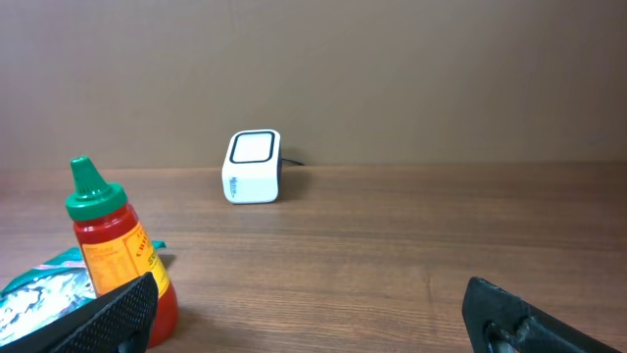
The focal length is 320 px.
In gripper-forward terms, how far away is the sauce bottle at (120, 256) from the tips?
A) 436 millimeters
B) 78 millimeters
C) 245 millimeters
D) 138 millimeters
D

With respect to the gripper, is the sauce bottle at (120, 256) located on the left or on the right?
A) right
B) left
B

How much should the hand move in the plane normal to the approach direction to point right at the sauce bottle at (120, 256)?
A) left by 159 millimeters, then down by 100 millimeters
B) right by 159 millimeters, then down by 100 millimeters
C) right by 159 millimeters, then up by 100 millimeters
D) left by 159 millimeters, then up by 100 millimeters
A

